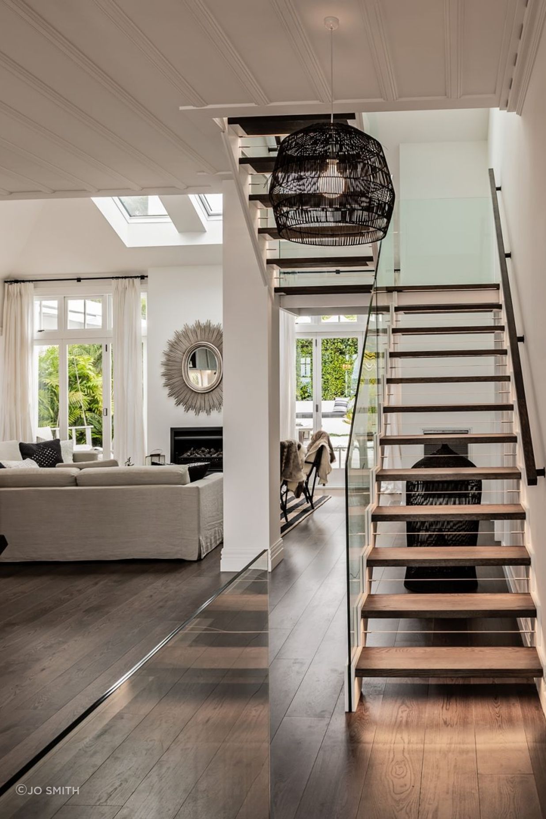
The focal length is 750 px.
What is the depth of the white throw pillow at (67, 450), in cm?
1094.9
